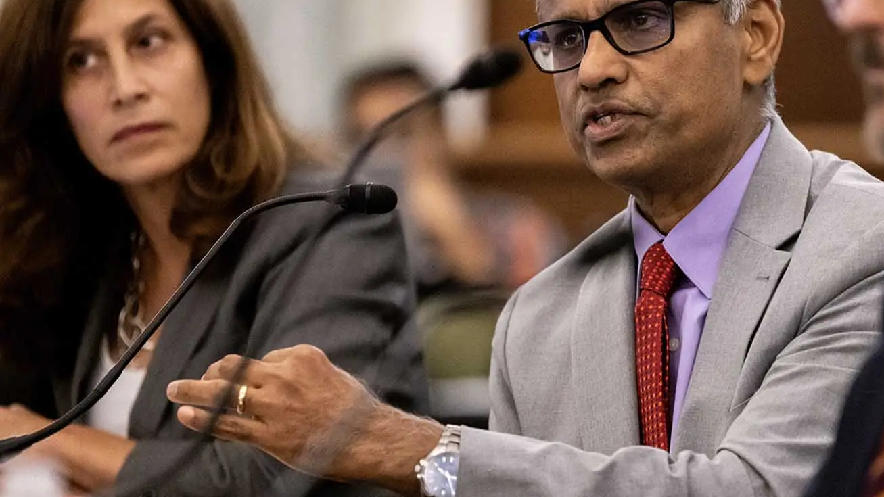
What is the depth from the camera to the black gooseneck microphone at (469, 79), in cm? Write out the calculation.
Edge pixels: (340, 176), (522, 57)
True span across the view ≈ 14.9 cm
Span in pixels = √((522 - 340)² + (176 - 57)²) = 217 px
Focal length ≈ 5600 px
Distance = focal length · true span / span in pixels = 5600 · 14.9 / 217 = 384.5 cm
